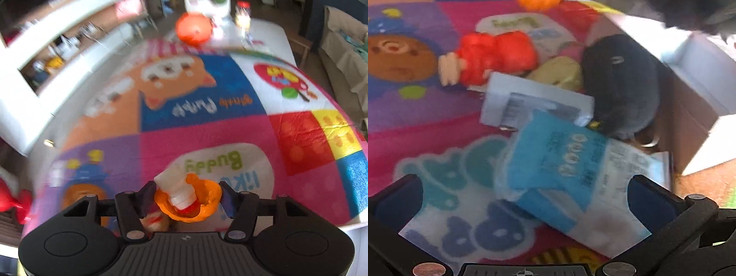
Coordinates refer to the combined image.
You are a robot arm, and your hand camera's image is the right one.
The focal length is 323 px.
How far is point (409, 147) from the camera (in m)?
0.212
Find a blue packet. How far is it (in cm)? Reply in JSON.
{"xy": [562, 172], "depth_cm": 17.7}
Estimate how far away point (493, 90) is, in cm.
22.6
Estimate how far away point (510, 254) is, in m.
0.171
